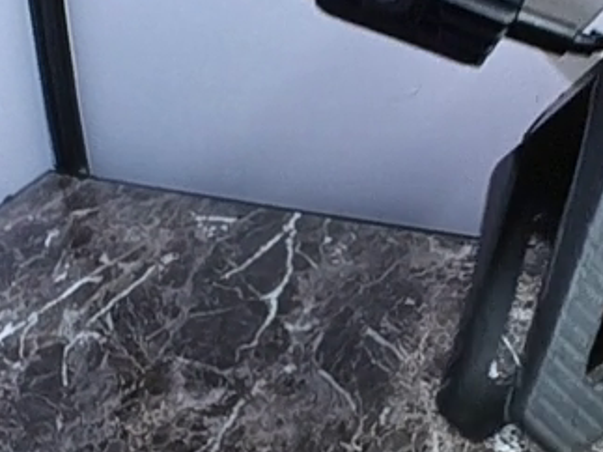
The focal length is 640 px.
How far is the surface at (445, 447) away from the surface at (323, 297)?

163 mm.

I want to know how far the surface at (396, 15) is from the camera.

155 mm.

In this picture, how far from the camera is the surface at (299, 111)?

625 mm.

How far away does the surface at (327, 129) sit from the point where this was shot?

622 mm.

Depth estimate for the surface at (445, 447), please.

353 mm.

Camera-to-surface at (0, 241) range?

556 mm.

